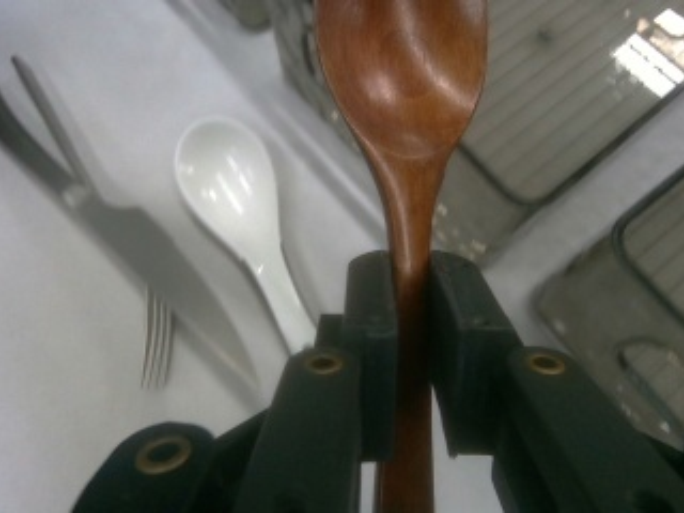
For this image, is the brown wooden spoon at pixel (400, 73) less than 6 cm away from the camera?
Nope.
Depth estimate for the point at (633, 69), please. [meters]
About 0.245 m from the camera.
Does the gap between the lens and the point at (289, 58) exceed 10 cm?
Yep.
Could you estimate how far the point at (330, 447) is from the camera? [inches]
It's 2.1 in away.
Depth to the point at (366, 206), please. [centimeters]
The depth is 22.6 cm.
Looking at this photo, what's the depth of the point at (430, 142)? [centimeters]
The camera is 8.6 cm from the point at (430, 142).
